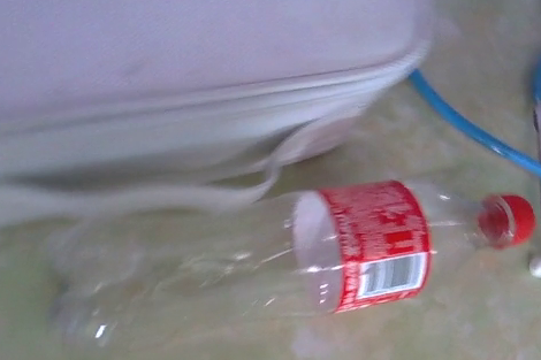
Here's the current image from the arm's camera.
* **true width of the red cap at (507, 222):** 3.0 cm
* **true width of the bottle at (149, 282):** 5.6 cm
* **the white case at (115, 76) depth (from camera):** 15.6 cm
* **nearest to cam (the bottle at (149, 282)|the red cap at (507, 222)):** The bottle
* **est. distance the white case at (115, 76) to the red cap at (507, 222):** 20.1 cm
